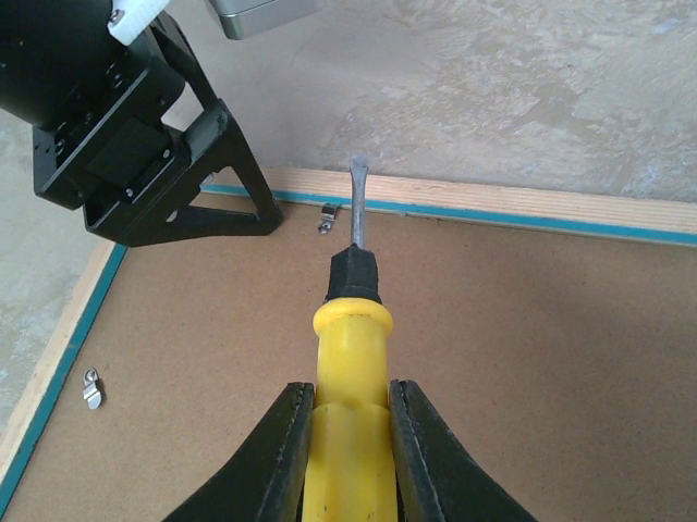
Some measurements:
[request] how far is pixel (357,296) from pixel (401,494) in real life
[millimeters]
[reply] about 42 millimeters
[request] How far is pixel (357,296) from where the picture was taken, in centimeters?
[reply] about 10.0 centimeters
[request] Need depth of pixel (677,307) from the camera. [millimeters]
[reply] about 175 millimeters
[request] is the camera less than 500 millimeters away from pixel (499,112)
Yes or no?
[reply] yes
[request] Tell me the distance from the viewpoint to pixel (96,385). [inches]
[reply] about 8.5 inches
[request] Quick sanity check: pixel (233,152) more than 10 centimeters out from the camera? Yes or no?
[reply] yes
